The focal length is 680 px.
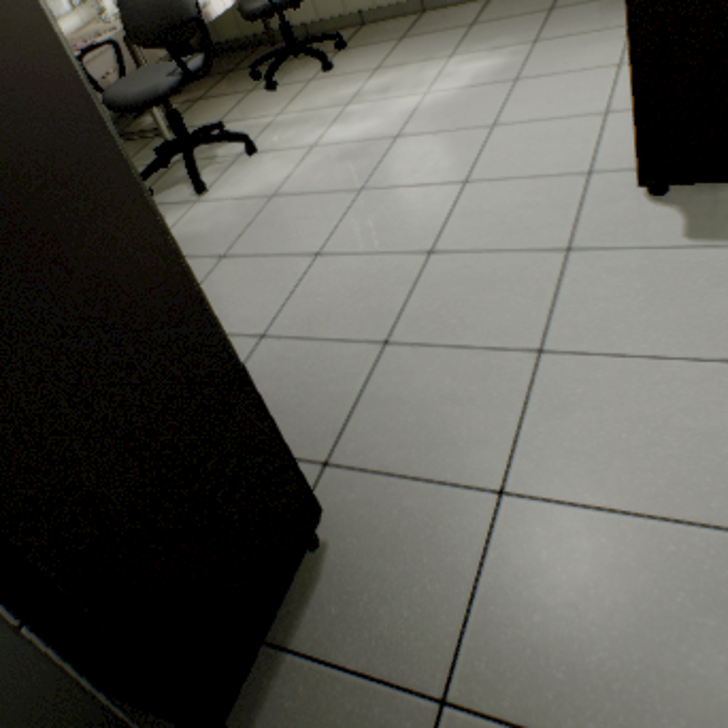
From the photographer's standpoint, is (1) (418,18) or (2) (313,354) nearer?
(2) (313,354)

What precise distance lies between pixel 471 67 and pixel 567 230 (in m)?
1.84

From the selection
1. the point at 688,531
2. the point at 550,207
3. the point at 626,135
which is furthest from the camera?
the point at 626,135

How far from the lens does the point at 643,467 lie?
1.68m

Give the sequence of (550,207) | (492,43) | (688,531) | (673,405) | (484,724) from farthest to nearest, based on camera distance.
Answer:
(492,43), (550,207), (673,405), (688,531), (484,724)

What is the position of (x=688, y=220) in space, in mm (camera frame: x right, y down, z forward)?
(1062, -486, 2272)

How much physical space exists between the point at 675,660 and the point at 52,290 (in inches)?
50.8

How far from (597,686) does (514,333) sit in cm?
103

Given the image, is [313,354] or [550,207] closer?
[313,354]

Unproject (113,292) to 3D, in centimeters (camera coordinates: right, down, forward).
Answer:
(-41, -12, 107)

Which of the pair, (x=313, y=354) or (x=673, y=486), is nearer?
(x=673, y=486)

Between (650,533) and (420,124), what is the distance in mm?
2485

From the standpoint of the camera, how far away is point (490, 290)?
2303mm

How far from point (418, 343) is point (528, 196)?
87 cm

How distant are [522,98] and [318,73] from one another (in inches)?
70.5

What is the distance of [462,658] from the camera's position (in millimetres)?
1479

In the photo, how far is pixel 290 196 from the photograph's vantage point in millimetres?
3261

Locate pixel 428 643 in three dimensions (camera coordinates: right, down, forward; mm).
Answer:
(132, 584, 1520)

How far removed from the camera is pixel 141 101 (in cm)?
333

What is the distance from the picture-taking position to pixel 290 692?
60.1 inches

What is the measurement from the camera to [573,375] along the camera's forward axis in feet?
6.35

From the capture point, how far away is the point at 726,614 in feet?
4.60

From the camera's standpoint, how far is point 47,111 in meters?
0.93
